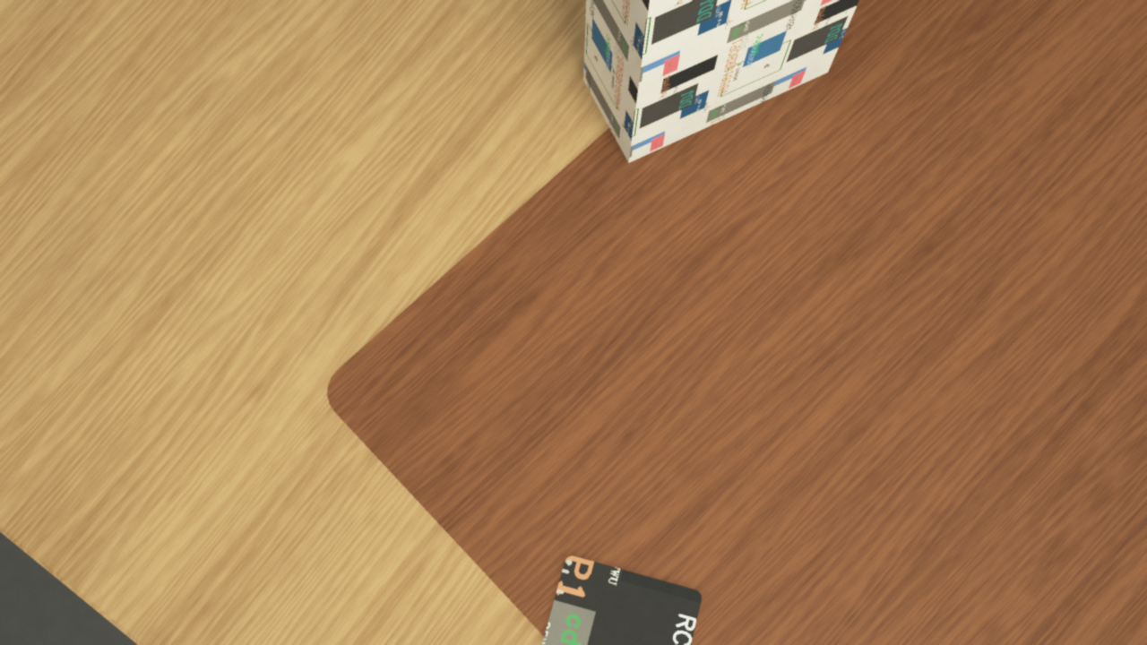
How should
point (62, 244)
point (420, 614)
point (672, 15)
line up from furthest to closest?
1. point (62, 244)
2. point (420, 614)
3. point (672, 15)

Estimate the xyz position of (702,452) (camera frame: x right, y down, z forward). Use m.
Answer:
(0.051, 0.051, 0.477)

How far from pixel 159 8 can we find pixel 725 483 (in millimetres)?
318

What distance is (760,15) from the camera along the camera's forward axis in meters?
0.438

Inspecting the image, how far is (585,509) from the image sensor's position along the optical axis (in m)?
0.471

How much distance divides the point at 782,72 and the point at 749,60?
0.107ft

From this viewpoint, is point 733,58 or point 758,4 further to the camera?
point 733,58

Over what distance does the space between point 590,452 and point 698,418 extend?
45mm

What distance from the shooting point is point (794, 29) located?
0.464m

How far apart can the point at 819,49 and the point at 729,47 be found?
0.062 meters

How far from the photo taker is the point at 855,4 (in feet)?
1.542

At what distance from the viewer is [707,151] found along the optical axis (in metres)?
0.513

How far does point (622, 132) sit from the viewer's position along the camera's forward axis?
498mm

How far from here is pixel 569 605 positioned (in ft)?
1.508

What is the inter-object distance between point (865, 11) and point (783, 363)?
166mm

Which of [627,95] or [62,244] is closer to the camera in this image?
[627,95]

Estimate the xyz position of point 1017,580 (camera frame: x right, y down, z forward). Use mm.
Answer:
(170, 99, 464)

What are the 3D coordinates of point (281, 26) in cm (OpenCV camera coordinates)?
(-12.7, -12.9, 52.9)

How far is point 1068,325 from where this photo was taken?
1.618 feet

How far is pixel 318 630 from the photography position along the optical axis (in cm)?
45.7

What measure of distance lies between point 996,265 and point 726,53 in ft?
0.485

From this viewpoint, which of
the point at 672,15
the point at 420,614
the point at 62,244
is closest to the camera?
the point at 672,15

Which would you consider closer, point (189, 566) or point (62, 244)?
point (189, 566)
